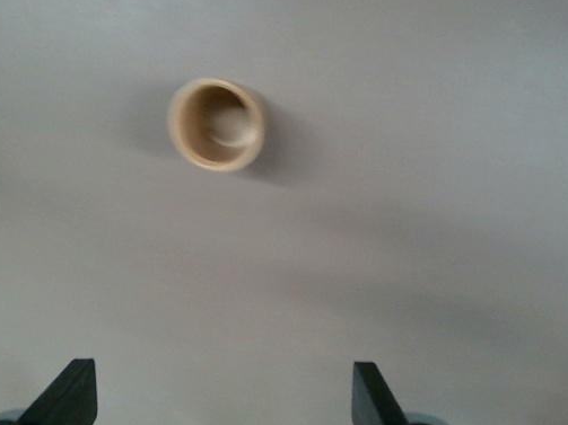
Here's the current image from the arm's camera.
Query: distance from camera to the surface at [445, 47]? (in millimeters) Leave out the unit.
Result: 491
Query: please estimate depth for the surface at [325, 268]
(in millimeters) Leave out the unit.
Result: 566
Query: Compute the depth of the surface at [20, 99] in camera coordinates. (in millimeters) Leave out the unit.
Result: 506
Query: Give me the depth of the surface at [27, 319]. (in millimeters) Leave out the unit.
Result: 590
